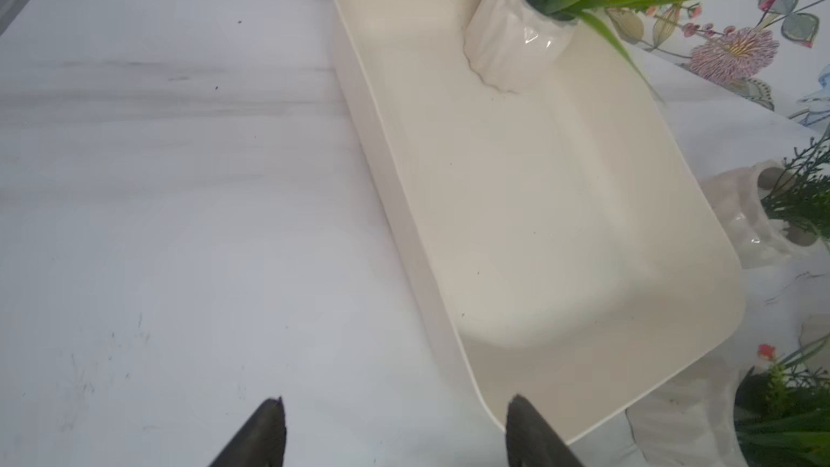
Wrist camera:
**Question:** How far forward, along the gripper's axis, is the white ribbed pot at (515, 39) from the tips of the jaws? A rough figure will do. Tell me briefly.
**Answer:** 29 cm forward.

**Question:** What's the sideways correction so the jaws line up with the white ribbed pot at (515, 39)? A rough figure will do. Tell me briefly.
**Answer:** About 11 cm right.

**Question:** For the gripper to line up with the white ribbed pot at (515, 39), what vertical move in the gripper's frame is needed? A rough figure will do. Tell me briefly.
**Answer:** Estimate: 7 cm up.

